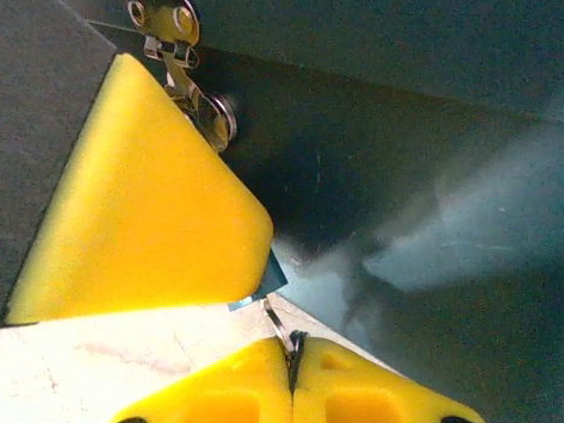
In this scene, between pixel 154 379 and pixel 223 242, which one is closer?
pixel 223 242

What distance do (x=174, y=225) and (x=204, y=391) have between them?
28mm

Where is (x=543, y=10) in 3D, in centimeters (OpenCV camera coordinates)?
(2.5, -1.9, 4.4)

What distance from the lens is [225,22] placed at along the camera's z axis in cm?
7.4

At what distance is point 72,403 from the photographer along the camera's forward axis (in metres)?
0.198

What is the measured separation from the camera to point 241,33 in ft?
0.240

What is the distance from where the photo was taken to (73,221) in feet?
0.168

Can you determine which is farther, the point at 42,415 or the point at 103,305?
the point at 42,415

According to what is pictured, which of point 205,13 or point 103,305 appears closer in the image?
point 103,305

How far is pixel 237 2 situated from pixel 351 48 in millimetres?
21

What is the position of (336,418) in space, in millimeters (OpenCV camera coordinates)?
(9, 32, 74)

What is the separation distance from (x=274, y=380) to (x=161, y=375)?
0.126 meters

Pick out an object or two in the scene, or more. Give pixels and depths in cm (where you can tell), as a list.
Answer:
- shiny silvery latch [180, 58]
- padlock [273, 279]: 9.3 cm
- key [280, 329]

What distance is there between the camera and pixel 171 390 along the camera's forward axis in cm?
7.3

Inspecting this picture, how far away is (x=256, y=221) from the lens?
79 millimetres

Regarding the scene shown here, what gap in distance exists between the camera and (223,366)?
8.0 cm

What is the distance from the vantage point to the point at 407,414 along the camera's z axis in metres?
0.066
